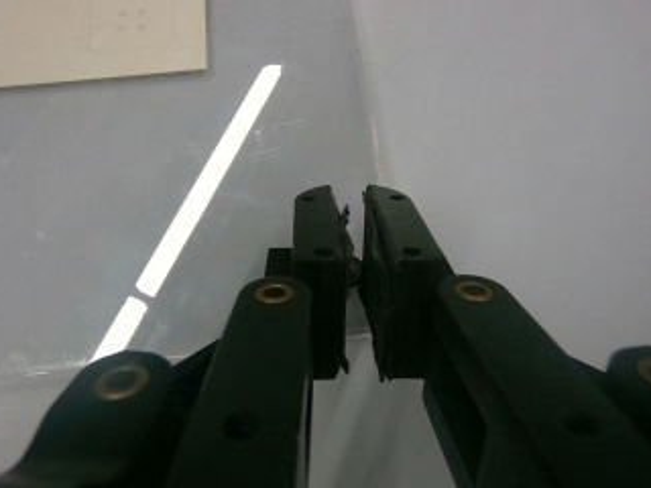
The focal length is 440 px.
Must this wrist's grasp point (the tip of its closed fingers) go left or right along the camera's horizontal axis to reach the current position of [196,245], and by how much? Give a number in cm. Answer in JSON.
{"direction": "left", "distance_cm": 3.9}

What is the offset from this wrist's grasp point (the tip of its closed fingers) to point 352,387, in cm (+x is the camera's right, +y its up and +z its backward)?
(0.3, -4.0, 0.0)

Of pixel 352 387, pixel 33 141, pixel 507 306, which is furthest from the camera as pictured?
pixel 33 141

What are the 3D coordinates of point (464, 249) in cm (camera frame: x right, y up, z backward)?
(3.8, -0.1, -12.0)

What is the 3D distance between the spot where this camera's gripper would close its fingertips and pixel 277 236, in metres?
0.02

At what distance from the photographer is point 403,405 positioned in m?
0.11

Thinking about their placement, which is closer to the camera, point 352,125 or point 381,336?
point 381,336

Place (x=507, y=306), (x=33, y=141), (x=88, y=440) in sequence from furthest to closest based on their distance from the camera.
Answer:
(x=33, y=141)
(x=507, y=306)
(x=88, y=440)

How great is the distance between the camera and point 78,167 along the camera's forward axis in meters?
0.13

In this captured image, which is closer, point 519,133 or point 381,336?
point 381,336

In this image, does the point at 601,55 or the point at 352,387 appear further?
the point at 601,55

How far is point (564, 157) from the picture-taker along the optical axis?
13.0cm

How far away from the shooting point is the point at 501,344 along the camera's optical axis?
0.210 ft

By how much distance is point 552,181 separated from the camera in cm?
12.7

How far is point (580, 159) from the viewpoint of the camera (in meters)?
0.13

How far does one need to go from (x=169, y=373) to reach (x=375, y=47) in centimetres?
12.1

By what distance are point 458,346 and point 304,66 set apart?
105mm

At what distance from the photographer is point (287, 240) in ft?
0.39

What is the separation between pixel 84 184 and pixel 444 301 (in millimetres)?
106

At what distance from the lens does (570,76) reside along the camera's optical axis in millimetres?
140

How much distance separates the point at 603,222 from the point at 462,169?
0.04m

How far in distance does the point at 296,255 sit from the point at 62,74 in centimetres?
11.0

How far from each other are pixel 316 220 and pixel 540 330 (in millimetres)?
48

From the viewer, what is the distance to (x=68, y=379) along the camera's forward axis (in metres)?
0.11

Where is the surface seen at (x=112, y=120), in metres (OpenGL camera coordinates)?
(-0.064, 0.037, -0.133)

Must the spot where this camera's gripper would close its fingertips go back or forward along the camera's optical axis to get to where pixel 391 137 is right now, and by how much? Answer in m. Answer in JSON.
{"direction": "forward", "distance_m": 0.024}

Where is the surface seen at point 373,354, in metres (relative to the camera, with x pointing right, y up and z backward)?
(0.011, -0.025, -0.100)
